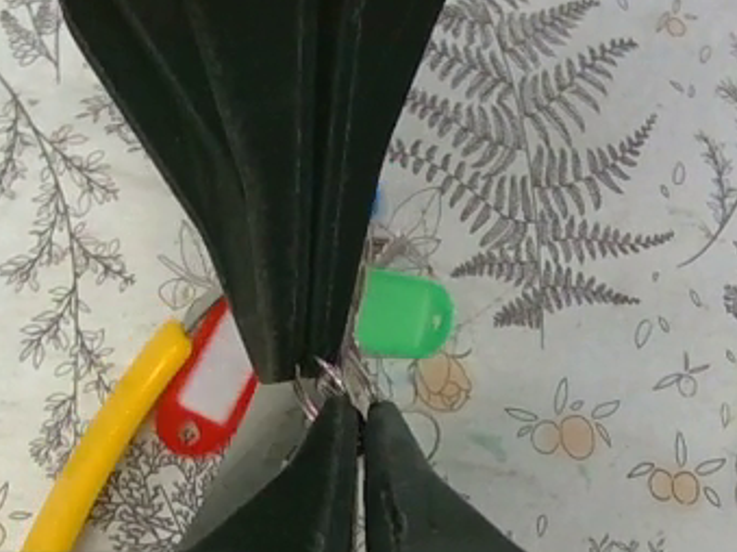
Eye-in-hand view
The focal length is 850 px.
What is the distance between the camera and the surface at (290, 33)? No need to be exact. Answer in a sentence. The estimated depth of the surface at (290, 33) from the camera is 0.11 m.
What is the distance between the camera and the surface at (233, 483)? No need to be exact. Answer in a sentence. The estimated depth of the surface at (233, 483) from the camera is 0.22 m.
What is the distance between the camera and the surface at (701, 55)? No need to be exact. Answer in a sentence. The estimated depth of the surface at (701, 55) from the camera is 0.30 m.
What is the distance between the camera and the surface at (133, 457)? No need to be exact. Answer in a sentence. The estimated depth of the surface at (133, 457) from the camera is 0.22 m.
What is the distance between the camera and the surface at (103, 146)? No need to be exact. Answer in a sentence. The estimated depth of the surface at (103, 146) from the camera is 0.25 m.
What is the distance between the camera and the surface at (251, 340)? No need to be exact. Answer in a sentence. The estimated depth of the surface at (251, 340) from the camera is 0.15 m.
